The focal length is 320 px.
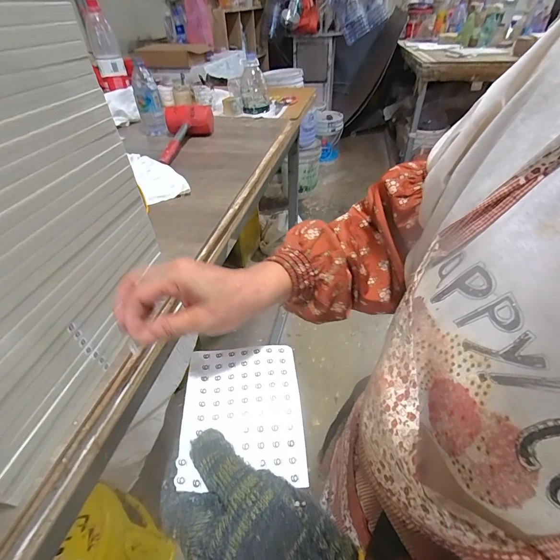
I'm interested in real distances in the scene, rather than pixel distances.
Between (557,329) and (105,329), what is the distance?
1.198ft

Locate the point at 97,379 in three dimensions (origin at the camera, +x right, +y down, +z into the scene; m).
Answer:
(-0.191, 0.104, 0.332)

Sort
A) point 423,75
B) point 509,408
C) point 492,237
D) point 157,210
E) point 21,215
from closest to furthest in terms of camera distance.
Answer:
point 509,408, point 492,237, point 21,215, point 157,210, point 423,75

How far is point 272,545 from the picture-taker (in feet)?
0.571

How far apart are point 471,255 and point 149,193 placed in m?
0.603

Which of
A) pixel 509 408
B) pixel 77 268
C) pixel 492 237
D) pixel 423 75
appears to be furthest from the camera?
pixel 423 75

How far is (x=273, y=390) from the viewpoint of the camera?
0.908 ft

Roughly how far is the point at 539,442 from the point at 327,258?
191mm

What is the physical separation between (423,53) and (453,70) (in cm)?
41.0

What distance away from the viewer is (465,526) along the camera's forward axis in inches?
6.06

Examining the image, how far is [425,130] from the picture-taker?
2.205 m

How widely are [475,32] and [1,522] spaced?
2998 mm

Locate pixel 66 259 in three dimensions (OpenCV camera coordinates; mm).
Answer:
(-187, -18, 278)

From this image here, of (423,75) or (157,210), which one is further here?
(423,75)

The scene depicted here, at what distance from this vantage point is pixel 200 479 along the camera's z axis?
22.1 centimetres

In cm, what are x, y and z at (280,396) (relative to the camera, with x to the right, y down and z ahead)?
(0.0, 10.1, 27.4)

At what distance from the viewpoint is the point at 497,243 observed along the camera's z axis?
7.04 inches

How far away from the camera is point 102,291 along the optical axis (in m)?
0.328

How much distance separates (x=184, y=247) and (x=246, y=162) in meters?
0.358

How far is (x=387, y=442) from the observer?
0.195 meters

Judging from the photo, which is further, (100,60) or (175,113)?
(100,60)

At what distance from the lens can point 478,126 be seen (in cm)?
21.5

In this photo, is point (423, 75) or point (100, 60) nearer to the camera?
point (100, 60)
